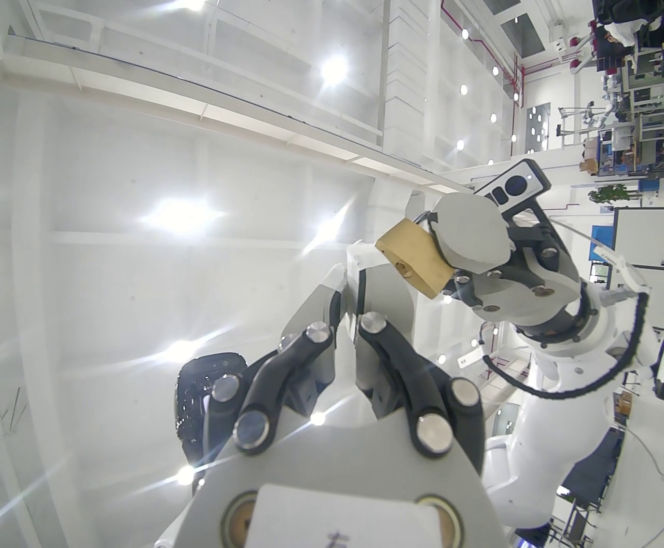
Operator: The spot at pixel [519, 92] or the spot at pixel [237, 182], which one's closer? Use a full sentence.
Robot: Of the spot at pixel [237, 182] and the spot at pixel [519, 92], the camera is closer to the spot at pixel [237, 182].
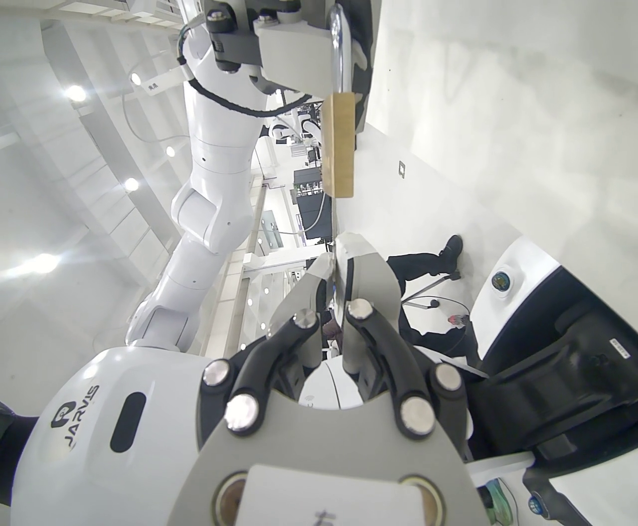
Operator: The spot at pixel [73, 346] or the spot at pixel [98, 161], which one's closer? Use a full sentence.
Robot: Of the spot at pixel [98, 161] and the spot at pixel [73, 346], the camera is closer to the spot at pixel [73, 346].
